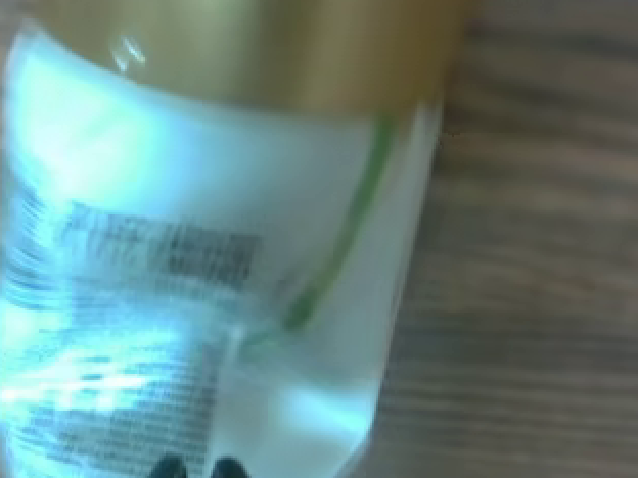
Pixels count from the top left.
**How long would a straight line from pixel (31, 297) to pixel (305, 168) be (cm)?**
Approx. 5.6 cm.

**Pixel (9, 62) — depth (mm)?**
Approx. 106 mm.

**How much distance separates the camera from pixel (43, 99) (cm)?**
Approx. 10.5 cm.

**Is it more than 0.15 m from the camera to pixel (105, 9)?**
No.

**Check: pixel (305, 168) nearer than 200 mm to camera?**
Yes.

